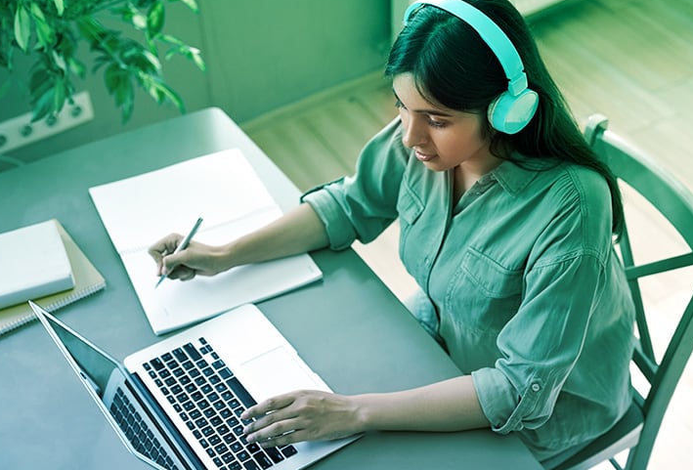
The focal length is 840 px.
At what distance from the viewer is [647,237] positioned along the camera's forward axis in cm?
241

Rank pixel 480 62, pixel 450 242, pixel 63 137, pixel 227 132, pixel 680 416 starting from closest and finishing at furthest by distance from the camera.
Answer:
pixel 480 62
pixel 450 242
pixel 227 132
pixel 680 416
pixel 63 137

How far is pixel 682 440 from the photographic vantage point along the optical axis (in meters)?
1.97

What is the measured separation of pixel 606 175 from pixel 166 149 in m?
0.84

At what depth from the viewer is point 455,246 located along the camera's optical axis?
1320 mm

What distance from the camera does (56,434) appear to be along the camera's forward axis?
118cm

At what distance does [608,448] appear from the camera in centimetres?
140

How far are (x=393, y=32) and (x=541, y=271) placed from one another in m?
1.85

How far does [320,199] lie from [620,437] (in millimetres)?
649

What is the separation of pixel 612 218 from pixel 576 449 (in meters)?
0.42

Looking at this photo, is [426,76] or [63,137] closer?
[426,76]

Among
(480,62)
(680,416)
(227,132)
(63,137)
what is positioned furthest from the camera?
(63,137)

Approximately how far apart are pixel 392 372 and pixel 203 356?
28 cm

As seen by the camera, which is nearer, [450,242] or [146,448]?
[146,448]

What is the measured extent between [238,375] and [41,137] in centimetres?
144

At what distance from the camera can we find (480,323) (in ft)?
4.30

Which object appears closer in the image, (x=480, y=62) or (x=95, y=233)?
(x=480, y=62)

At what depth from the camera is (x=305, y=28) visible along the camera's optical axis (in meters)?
2.70

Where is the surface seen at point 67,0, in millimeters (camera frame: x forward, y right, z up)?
(1747, -581, 489)

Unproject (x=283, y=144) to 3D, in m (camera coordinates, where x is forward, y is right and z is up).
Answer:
(2.76, -0.21, 0.30)

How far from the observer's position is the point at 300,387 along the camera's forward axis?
1.21m

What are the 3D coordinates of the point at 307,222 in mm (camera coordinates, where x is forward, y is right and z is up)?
(1432, -67, 22)

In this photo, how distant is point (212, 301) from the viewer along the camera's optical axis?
1354 mm
